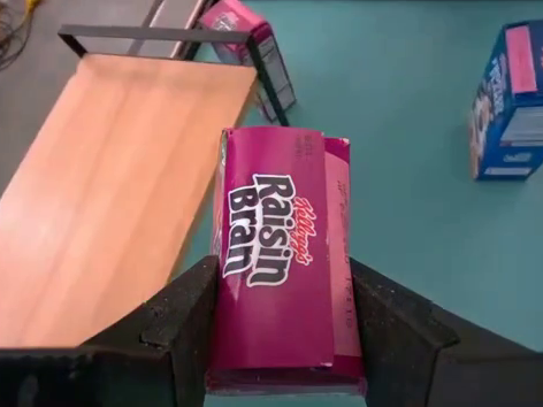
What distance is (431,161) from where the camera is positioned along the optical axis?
38.6 cm

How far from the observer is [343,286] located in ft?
0.295

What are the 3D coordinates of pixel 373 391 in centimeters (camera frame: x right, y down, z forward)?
(2.2, 4.0, 8.1)

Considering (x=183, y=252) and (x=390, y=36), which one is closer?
(x=183, y=252)

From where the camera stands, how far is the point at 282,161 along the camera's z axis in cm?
9.9

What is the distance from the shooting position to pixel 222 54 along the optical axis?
38.1cm

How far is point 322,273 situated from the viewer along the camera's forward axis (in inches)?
3.38

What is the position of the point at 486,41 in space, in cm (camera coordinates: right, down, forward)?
(23.2, -17.6, 42.2)

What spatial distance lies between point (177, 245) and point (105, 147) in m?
0.117

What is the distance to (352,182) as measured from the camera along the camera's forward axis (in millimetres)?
399

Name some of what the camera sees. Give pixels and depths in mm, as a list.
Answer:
- pink box [277,261]: 86 mm

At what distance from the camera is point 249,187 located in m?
0.094

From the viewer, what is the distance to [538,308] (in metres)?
0.315

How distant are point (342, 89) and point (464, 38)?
14.1cm

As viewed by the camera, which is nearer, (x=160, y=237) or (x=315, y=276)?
(x=315, y=276)

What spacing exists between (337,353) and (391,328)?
15 millimetres

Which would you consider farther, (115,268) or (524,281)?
(524,281)

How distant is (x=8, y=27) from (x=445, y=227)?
10.554 feet
